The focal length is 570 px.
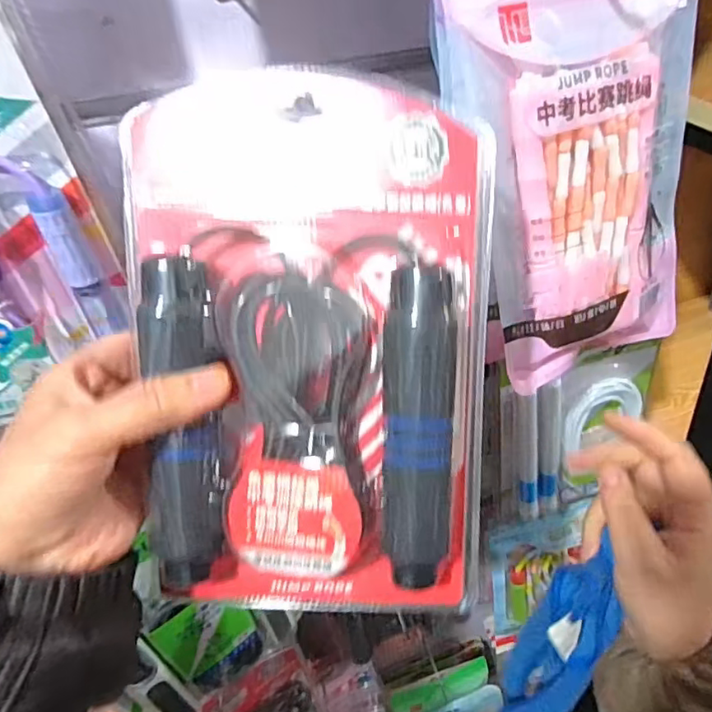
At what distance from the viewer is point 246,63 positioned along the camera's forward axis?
43.4cm

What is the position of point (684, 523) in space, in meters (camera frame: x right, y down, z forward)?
(0.175, 0.089, 0.272)

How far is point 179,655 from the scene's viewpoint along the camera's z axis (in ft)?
1.47

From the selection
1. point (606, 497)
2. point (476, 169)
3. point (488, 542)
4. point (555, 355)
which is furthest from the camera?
point (488, 542)

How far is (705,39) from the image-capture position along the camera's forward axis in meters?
0.70

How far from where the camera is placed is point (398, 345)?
0.845 ft

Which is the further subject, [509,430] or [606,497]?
[509,430]

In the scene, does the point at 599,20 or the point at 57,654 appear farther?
the point at 599,20

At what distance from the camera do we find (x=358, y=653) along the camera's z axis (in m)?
0.73

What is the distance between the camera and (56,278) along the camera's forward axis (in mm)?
366

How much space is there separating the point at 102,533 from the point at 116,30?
31.5 cm

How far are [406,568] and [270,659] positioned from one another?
418 mm

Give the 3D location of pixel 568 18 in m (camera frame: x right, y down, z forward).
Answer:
(0.114, -0.175, 0.311)

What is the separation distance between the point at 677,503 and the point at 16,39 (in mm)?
388

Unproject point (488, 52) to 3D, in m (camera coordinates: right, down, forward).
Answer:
(0.071, -0.153, 0.309)

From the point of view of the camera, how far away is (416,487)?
259 millimetres

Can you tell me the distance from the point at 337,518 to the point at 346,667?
67.8cm

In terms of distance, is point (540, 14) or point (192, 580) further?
point (540, 14)

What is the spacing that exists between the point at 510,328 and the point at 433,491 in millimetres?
157

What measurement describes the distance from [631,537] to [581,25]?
0.27 meters

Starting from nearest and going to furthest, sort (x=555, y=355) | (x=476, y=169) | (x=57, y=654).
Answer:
(x=57, y=654)
(x=476, y=169)
(x=555, y=355)

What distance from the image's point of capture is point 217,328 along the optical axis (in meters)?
0.26

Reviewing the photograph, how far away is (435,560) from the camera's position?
0.853 feet
